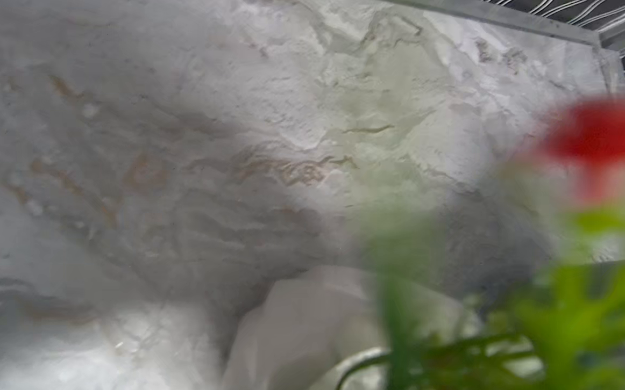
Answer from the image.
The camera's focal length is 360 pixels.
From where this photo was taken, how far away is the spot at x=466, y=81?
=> 29.0 cm
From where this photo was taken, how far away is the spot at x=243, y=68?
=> 17.6 cm
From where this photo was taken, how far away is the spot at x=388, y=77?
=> 24.0 cm
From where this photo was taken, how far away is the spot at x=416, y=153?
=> 24.2 cm
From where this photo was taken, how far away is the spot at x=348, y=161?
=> 20.5 cm
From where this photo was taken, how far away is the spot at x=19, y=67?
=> 11.8 cm
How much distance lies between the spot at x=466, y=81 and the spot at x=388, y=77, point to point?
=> 8.1 cm
